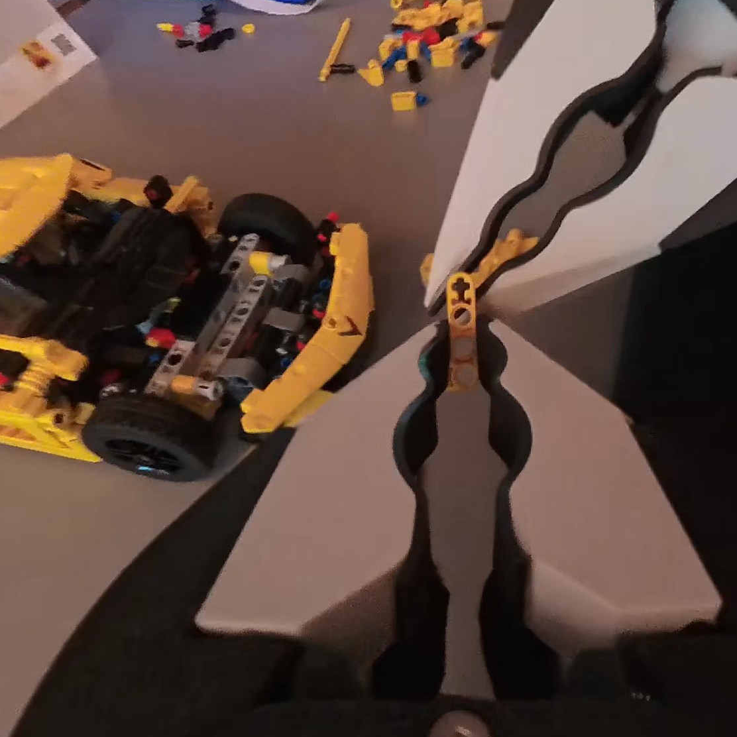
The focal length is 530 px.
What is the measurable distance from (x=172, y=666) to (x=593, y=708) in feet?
0.150

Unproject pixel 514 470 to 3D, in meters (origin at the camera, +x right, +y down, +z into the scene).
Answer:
(0.029, 0.019, 0.097)

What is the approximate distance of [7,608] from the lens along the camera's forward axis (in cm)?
21.1

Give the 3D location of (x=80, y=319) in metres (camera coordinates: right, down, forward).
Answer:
(-0.098, -0.017, 0.216)

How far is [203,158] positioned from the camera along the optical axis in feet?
1.154

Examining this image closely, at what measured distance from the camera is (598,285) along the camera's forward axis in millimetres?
229

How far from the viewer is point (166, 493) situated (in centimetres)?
22.2

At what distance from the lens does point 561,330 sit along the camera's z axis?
0.722 feet

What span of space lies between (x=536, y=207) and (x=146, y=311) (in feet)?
0.609

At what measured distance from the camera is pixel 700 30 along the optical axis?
4.78 inches

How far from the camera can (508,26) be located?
5.02 inches

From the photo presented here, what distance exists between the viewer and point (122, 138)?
0.381 metres

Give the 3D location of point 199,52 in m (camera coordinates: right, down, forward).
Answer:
(-0.117, -0.237, 0.436)

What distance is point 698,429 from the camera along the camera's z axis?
161mm

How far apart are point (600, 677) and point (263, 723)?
0.035 m
